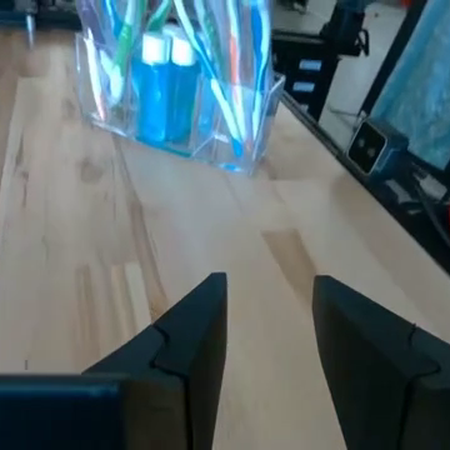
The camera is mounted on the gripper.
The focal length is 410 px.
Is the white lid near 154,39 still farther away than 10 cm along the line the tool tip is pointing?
Yes
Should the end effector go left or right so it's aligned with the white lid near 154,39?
Easy: left.
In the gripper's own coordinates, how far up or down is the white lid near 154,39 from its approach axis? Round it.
Roughly 9 cm up.
